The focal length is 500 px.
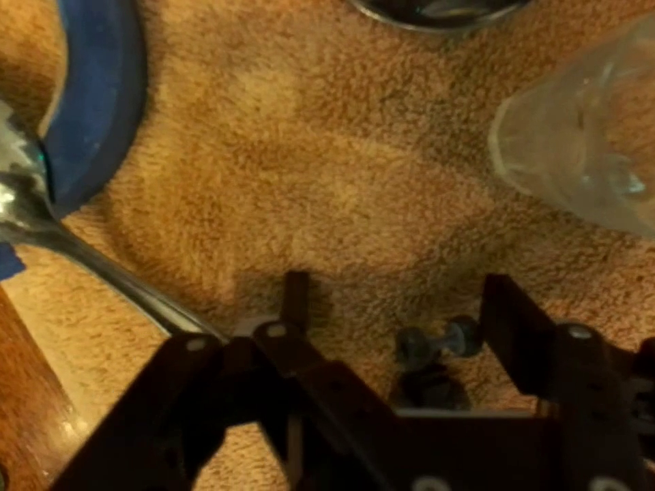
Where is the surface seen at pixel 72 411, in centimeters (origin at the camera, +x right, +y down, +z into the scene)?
(-8.5, 5.6, 16.3)

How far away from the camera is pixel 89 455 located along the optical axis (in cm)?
8.1

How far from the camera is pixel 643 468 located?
7.5 cm

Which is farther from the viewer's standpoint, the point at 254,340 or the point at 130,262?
the point at 130,262

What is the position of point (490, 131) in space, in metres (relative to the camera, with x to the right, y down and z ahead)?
(0.052, -0.037, 0.165)

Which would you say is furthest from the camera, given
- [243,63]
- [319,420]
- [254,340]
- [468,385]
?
[468,385]

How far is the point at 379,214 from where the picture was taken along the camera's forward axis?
0.163 metres

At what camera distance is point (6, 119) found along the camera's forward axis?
12.6 cm

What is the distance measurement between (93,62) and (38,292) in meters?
0.075

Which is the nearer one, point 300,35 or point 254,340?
point 254,340

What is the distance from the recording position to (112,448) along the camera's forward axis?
0.270 feet

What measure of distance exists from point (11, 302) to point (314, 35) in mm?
128

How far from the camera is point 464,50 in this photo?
0.525ft

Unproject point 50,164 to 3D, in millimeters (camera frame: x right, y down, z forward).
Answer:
(-73, -21, 128)

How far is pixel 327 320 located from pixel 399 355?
0.089 ft

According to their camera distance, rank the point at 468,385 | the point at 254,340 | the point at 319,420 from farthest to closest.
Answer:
1. the point at 468,385
2. the point at 254,340
3. the point at 319,420

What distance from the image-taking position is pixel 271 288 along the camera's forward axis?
0.162 metres

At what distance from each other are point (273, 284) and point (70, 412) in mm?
81

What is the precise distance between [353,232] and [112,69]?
3.32 inches

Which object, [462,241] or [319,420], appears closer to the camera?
[319,420]

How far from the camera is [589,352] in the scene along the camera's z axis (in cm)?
11.4

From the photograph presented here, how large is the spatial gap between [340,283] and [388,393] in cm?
4.2

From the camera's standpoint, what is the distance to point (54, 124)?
0.416 ft
